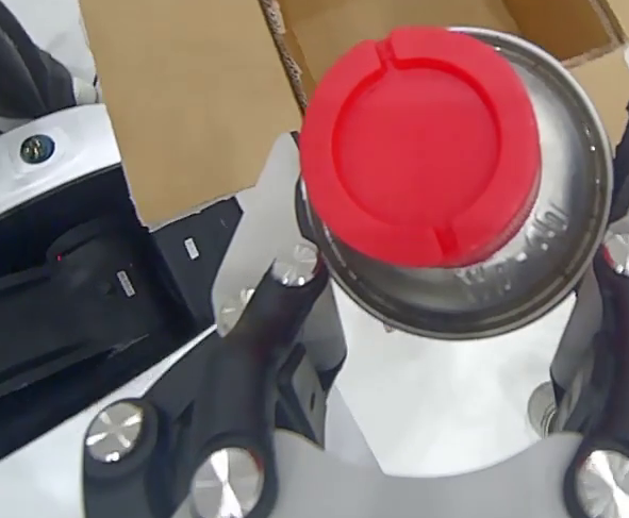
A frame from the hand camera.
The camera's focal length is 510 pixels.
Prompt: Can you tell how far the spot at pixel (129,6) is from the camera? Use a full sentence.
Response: The spot at pixel (129,6) appears at a camera distance of 366 millimetres.

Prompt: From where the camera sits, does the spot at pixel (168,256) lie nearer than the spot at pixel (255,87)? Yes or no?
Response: No

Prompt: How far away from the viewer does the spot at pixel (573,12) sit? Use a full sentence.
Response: In this image, the depth of the spot at pixel (573,12) is roughly 346 millimetres.

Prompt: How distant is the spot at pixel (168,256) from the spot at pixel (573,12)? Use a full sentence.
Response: The spot at pixel (573,12) and the spot at pixel (168,256) are 733 millimetres apart.

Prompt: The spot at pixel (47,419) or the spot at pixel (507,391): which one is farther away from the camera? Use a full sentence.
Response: Of the spot at pixel (47,419) and the spot at pixel (507,391), the more remote from the camera is the spot at pixel (47,419).

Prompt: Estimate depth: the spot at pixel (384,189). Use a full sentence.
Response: The depth of the spot at pixel (384,189) is 78 millimetres.

